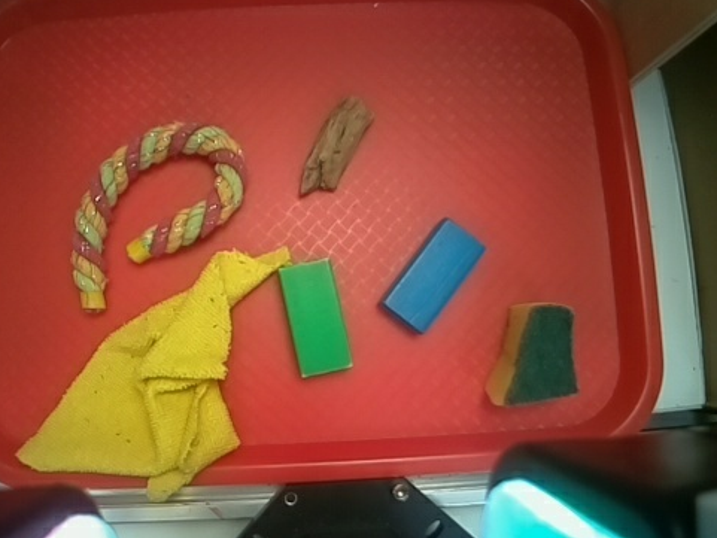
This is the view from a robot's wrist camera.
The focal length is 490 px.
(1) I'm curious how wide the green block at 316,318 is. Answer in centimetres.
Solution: It measures about 2.9 cm.
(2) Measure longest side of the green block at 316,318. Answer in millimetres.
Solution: It's about 60 mm long.
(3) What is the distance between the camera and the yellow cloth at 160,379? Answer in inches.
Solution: Roughly 9.9 in from the viewpoint.
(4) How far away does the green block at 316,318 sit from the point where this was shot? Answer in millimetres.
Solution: Somewhere near 262 mm.
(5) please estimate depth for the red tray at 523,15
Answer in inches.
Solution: Maybe 11.5 in.
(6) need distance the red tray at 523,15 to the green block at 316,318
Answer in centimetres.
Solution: About 23.1 cm, straight-line.
